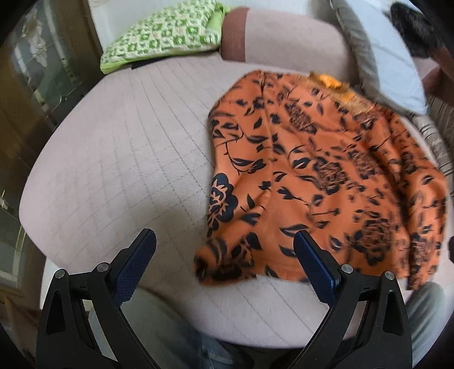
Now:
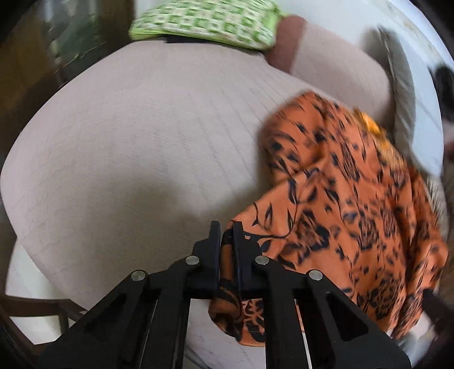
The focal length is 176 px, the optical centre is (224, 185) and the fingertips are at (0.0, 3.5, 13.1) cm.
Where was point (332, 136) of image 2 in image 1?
[269, 100]
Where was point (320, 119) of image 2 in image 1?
[258, 90]
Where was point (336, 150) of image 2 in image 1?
[275, 111]
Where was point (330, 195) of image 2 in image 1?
[276, 149]
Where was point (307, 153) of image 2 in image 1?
[246, 121]
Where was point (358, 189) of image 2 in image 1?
[315, 140]
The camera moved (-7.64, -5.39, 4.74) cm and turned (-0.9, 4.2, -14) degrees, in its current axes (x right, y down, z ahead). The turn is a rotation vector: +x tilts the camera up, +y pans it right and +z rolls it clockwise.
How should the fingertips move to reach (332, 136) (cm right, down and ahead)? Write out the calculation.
Match in image 1: (269, 100)
Lens distortion: too large to triangulate
Depth by eye ~ 24.1 cm
Right of the camera ~ 17.8 cm
Down from the camera ~ -8.1 cm
Offset = (right, down, depth) - fingertips = (17.8, -8.1, 24.1) - (0.0, 3.5, 13.1) = (17.8, -11.6, 11.0) cm
Between the fingers? no
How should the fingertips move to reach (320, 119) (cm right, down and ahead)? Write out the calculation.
Match in image 1: (258, 90)
Lens distortion: too large to triangulate
Depth by eye ~ 25.4 cm
Right of the camera ~ 16.5 cm
Down from the camera ~ -11.4 cm
Offset = (right, down, depth) - fingertips = (16.5, -11.4, 25.4) - (0.0, 3.5, 13.1) = (16.5, -14.9, 12.3) cm
Between the fingers? no
